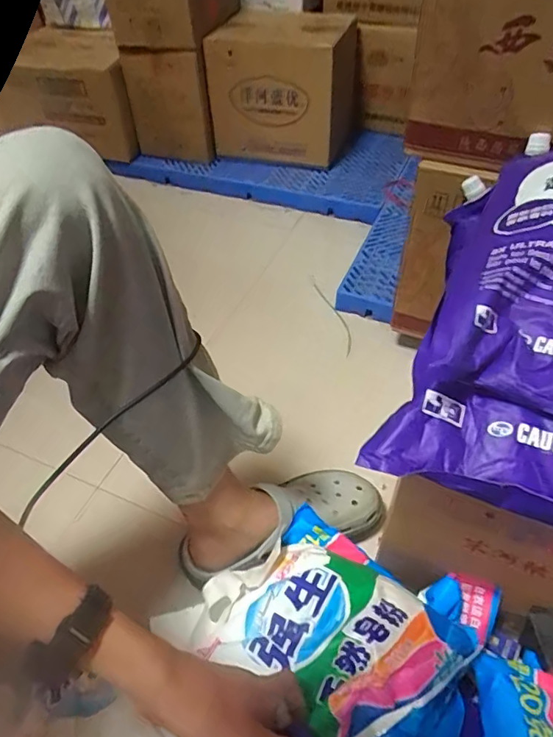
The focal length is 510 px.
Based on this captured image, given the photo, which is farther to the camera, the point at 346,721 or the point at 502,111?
the point at 502,111

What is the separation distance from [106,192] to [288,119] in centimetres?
95.4

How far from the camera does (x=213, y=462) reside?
1.916 ft

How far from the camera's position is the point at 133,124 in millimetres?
1369

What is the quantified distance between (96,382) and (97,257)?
0.120m

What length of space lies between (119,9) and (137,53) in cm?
13.8

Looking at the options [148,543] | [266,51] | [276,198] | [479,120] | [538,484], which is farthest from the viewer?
[276,198]

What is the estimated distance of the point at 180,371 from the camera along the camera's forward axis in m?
0.495

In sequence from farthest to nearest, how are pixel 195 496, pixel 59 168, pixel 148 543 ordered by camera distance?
pixel 148 543, pixel 195 496, pixel 59 168

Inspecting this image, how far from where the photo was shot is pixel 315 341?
4.028 feet

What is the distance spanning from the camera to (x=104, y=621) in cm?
35.5

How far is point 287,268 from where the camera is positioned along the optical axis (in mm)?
1268

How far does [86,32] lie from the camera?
1.406 meters

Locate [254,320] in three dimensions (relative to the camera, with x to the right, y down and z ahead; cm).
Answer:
(-5.9, -12.6, 134.3)

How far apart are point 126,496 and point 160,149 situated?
3.382ft

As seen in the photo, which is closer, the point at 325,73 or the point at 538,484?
the point at 538,484

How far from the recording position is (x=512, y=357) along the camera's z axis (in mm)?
440

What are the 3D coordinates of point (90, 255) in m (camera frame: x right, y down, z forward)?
(-0.140, -0.085, 0.383)

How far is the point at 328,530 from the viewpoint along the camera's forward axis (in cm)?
67.3

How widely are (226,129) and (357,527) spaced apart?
3.458ft

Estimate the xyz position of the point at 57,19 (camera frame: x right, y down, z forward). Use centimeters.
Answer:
(-62.3, -99.3, 145.2)

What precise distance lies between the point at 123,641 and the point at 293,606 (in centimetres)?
23.5

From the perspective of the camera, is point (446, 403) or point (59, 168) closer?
point (59, 168)
